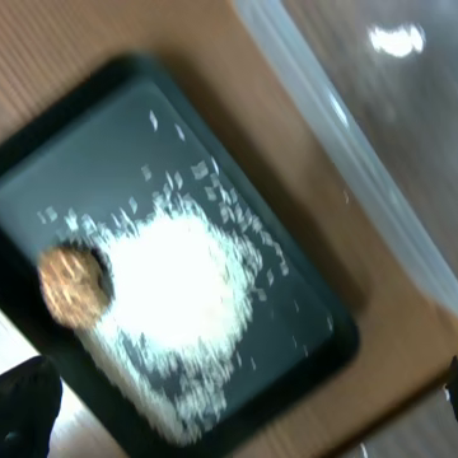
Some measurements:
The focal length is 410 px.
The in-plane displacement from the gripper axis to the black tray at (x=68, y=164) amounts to 142 millimeters left and 21 millimeters down.
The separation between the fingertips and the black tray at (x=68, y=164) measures 270 millimeters.
